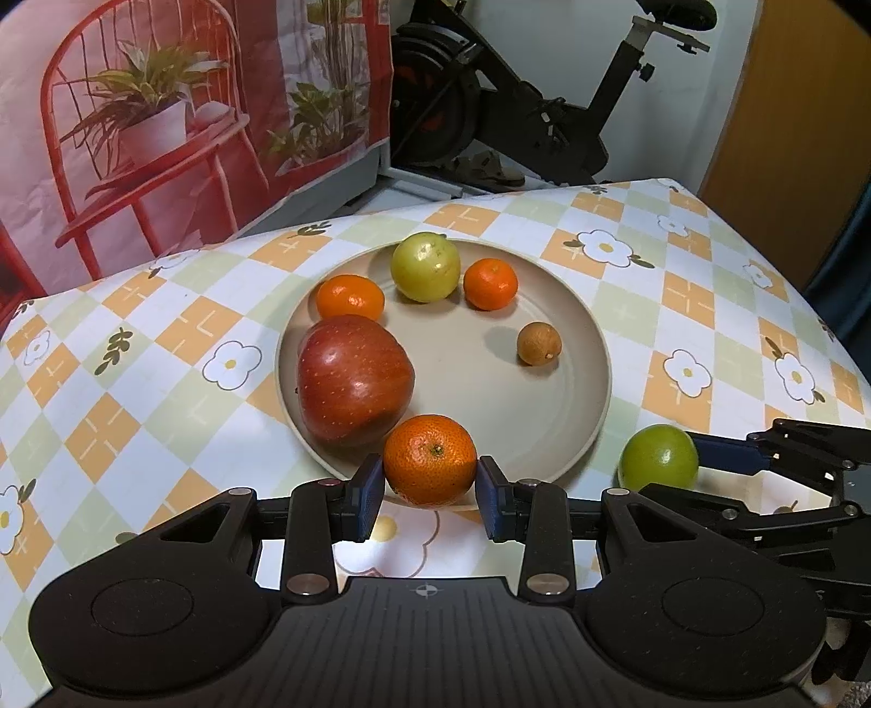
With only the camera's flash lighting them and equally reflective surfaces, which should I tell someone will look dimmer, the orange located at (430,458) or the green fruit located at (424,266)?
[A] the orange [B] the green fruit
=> [B] the green fruit
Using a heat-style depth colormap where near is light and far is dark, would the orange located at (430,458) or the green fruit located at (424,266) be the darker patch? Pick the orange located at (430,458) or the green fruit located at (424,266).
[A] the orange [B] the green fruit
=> [B] the green fruit
